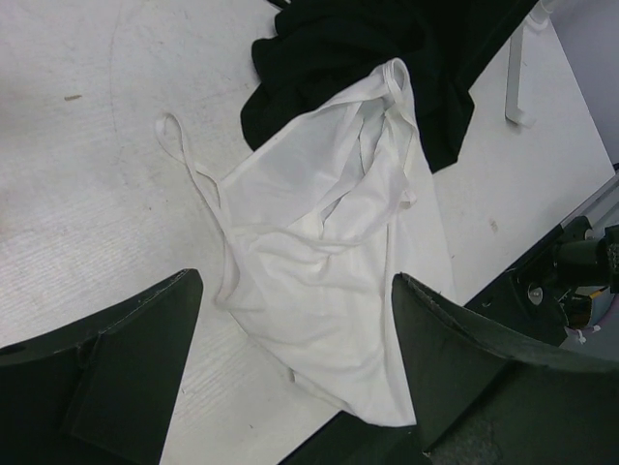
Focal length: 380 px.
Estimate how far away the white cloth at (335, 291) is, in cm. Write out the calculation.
True size ≈ 28.6 cm
Endpoints: (297, 116), (364, 420)
Size in pixels = √((364 - 297)² + (420 - 116)²) = 311 px
Depth = focal length · true size / size in pixels = 380 · 28.6 / 311 = 34.9 cm
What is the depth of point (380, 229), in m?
0.383
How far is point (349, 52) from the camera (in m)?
0.353
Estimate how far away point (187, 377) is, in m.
0.302
